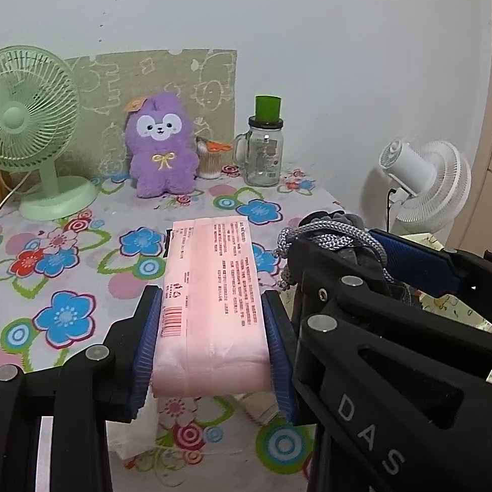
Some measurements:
### In pixel coordinates where y counts downward from the top row, which of the green desk fan or the pink tissue pack has the larger y value?
the pink tissue pack

### If the green desk fan were mistakenly moved to exactly where the purple plush is, would it shift to the right or left?
right

### In a depth visualization where nearer surfaces are drawn brighter, which would appear darker, the green desk fan or the purple plush?
the purple plush

### Suppose someone pokes the green desk fan so it slides left in the picture; does it go toward the centre or away from the centre of the frame?
away from the centre

### Is it correct to say that the pink tissue pack sits farther from the camera than the green desk fan?
no

### If something moved straight from the lens to each object at the same pace, which trip, to the pink tissue pack or the purple plush, would be slower?
the purple plush

